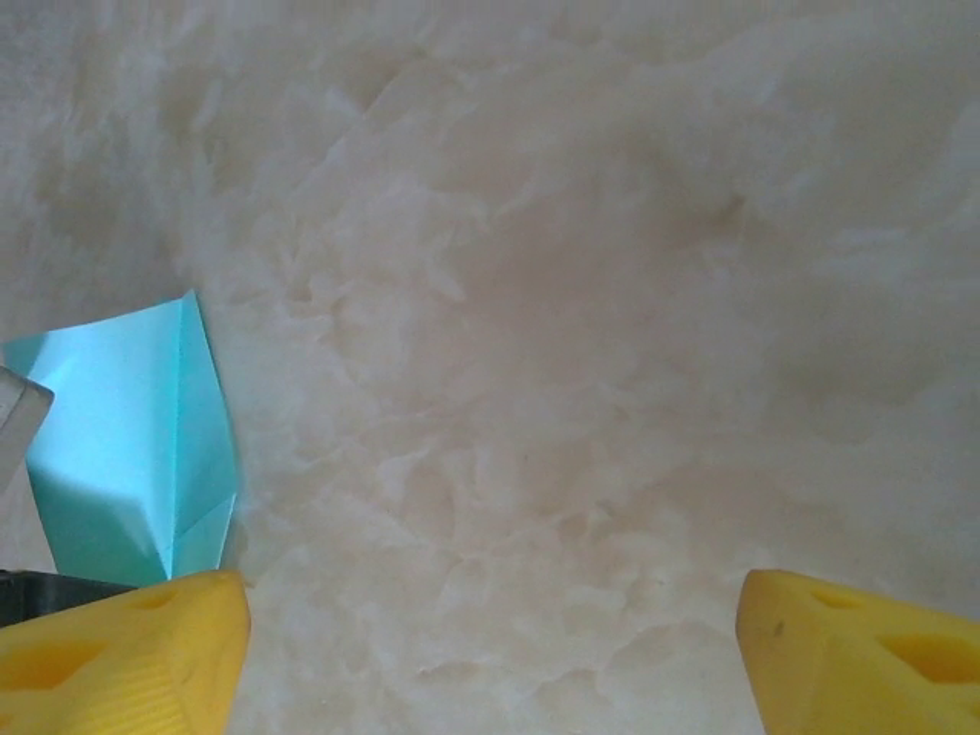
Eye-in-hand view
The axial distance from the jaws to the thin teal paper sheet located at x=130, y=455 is 14.5 centimeters.
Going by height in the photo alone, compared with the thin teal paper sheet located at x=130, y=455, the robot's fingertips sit lower.
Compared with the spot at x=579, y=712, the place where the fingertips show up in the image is higher.
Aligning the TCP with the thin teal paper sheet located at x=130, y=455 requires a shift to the left.
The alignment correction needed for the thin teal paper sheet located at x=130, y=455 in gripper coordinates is 15.2 centimeters left and 6.9 centimeters down.
